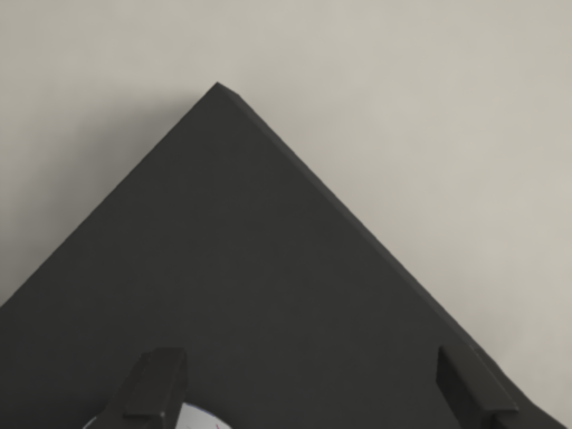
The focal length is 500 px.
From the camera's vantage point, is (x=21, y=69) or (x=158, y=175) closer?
(x=158, y=175)

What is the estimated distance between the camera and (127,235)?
0.192 m

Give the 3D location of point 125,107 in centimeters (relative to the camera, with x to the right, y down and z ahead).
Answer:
(-7.4, -5.0, 23.2)

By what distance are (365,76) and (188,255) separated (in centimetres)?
11.0

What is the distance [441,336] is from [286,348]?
0.059 m

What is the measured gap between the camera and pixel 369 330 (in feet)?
0.621

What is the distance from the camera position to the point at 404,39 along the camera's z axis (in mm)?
217

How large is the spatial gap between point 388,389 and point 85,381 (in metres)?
0.121

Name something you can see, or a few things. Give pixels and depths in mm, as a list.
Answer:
- box (227, 295): 192 mm

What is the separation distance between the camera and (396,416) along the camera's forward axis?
0.193m

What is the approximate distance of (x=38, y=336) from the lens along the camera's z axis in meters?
0.201

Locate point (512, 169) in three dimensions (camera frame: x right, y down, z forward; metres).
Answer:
(0.100, -0.020, 0.221)

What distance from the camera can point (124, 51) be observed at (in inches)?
8.98

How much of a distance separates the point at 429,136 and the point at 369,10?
6.1 centimetres

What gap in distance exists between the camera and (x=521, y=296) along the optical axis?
0.228m

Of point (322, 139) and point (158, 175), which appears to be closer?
point (158, 175)

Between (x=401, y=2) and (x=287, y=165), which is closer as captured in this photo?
(x=287, y=165)

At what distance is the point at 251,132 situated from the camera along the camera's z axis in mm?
183
